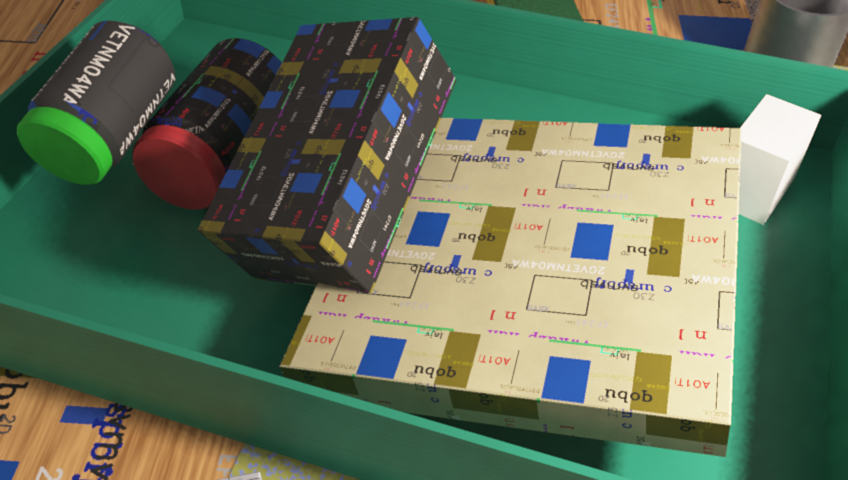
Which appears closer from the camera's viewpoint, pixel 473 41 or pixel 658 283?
pixel 658 283

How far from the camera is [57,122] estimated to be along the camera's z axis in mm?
568

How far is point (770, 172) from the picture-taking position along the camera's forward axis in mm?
626

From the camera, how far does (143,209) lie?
660 millimetres

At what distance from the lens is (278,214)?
51.6 cm

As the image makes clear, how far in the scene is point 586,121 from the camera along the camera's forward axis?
0.739m

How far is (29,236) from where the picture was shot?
640 mm

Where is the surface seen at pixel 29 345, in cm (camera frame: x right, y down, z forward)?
(-23.6, 6.3, 52.9)

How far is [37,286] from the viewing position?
607 millimetres

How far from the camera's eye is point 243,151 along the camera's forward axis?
561mm

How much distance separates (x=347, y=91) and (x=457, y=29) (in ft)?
0.764

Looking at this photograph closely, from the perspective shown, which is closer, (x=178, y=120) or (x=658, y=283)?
(x=658, y=283)

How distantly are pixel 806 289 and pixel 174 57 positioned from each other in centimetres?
56.0

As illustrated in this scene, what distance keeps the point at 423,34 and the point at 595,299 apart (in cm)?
20.1

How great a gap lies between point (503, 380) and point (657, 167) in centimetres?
19.1

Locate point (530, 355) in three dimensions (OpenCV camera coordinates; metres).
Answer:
(0.058, 0.063, 0.484)
